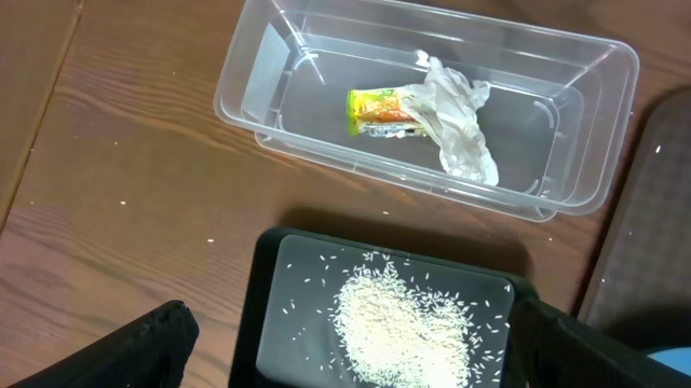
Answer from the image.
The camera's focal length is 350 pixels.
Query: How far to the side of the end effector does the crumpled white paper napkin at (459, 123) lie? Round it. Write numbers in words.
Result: ten centimetres right
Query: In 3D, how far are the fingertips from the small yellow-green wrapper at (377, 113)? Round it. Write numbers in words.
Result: twenty-nine centimetres
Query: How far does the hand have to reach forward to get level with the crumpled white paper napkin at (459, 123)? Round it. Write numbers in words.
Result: twenty-four centimetres
